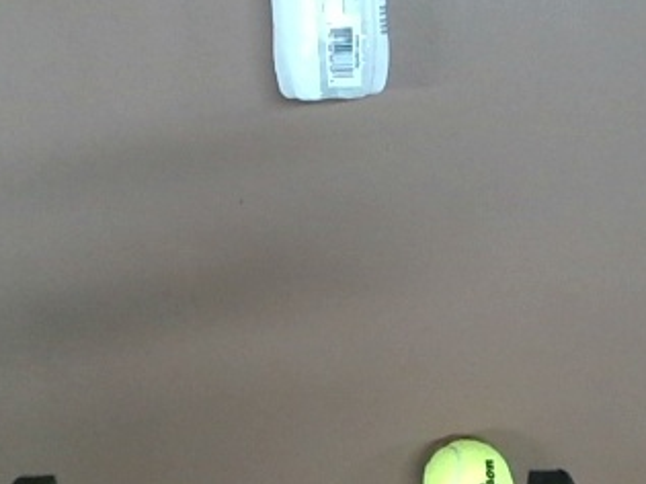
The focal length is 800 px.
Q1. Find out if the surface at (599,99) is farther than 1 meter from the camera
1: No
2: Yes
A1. 1

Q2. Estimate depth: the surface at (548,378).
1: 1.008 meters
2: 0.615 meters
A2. 2

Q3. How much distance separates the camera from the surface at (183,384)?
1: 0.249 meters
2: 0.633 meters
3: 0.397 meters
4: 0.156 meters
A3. 2

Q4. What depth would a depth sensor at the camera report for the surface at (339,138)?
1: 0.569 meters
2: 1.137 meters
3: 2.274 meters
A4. 1

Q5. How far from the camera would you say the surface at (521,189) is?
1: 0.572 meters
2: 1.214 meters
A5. 1

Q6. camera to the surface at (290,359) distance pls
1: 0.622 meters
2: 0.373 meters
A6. 1

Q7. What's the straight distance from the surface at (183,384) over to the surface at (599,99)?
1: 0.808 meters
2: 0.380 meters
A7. 2

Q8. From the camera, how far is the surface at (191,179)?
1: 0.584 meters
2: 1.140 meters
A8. 1

